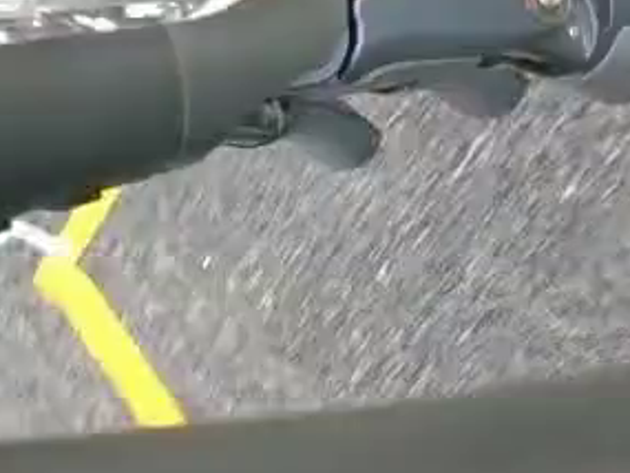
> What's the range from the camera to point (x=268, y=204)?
65.8 cm
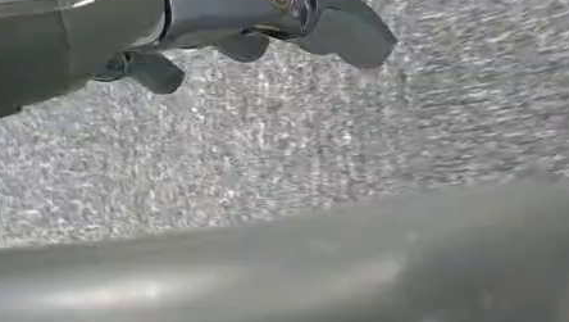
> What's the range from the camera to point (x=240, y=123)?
56.2 cm
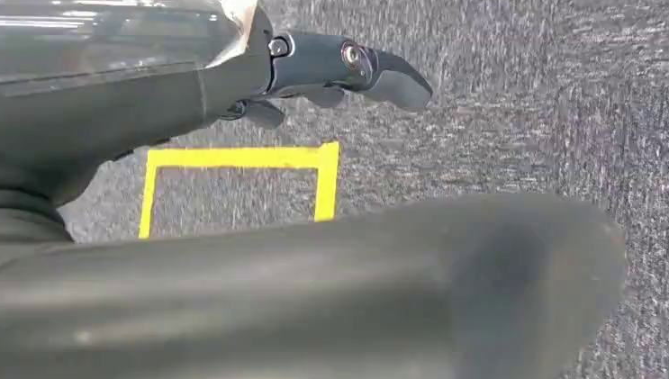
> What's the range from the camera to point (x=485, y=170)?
46.2 cm
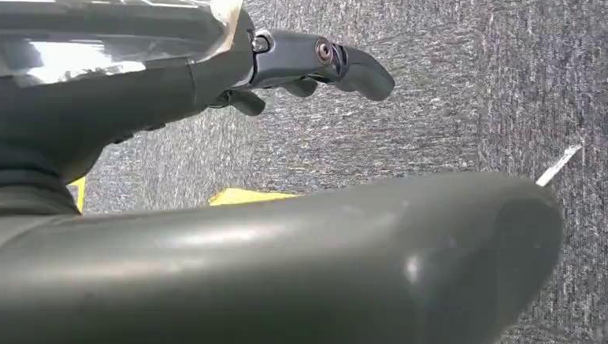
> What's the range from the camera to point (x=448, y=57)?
45.9 cm
